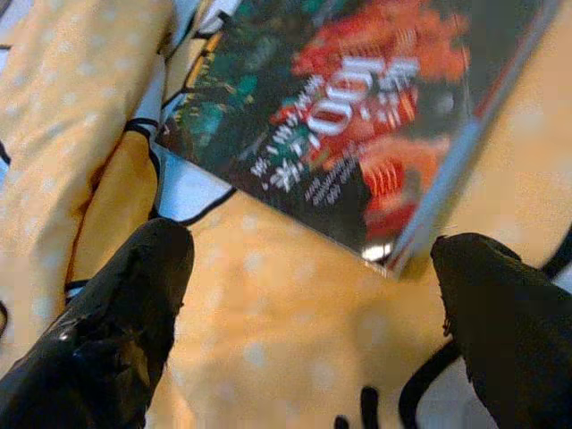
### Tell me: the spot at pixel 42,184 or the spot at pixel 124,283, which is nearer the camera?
the spot at pixel 124,283

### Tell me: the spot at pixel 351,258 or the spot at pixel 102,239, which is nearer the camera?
the spot at pixel 351,258

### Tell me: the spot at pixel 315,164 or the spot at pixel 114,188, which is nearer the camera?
the spot at pixel 315,164

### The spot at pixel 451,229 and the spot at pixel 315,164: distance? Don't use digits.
six centimetres

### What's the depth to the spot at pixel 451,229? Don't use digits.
thirteen centimetres

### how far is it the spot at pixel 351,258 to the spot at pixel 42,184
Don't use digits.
nineteen centimetres

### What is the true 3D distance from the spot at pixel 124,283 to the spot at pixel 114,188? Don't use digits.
eighteen centimetres

